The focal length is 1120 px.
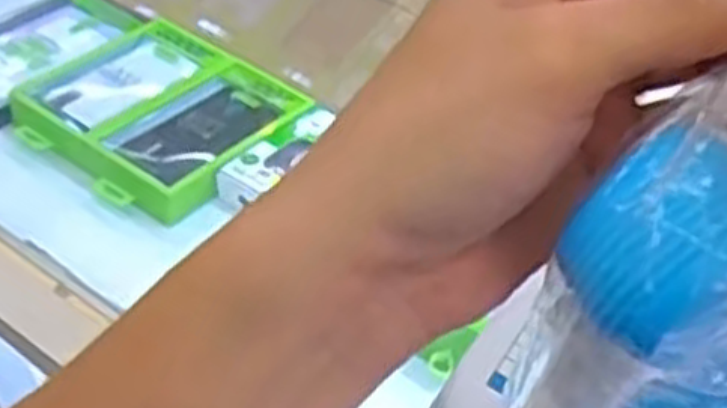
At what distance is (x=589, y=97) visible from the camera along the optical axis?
24.0cm

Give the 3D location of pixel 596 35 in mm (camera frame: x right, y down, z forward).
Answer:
(50, -36, 237)

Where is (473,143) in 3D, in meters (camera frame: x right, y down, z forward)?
(0.024, -0.013, 0.242)

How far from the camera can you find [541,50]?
0.773 ft

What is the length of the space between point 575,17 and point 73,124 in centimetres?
77.5

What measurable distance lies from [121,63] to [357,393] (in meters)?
0.79

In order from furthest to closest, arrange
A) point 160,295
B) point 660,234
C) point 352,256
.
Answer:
1. point 160,295
2. point 352,256
3. point 660,234

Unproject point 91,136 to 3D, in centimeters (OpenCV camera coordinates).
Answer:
(-22.9, -5.7, 93.9)

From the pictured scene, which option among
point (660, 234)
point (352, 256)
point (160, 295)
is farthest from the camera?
point (160, 295)

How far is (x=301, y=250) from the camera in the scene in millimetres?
257

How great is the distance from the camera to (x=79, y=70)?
1.01 meters

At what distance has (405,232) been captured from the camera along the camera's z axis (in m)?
0.25

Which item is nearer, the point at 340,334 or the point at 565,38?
the point at 565,38

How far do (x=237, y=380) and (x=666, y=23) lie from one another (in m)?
0.13

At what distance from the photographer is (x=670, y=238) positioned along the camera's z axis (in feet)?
0.75

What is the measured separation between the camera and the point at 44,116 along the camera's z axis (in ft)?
3.10

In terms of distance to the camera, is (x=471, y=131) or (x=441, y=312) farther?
(x=441, y=312)

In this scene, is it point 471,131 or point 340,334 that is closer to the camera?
point 471,131

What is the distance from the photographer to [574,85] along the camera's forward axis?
0.24m

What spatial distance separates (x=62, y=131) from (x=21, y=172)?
4.9 centimetres

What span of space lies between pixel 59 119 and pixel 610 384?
74.9 cm

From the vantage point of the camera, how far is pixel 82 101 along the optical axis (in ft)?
3.26
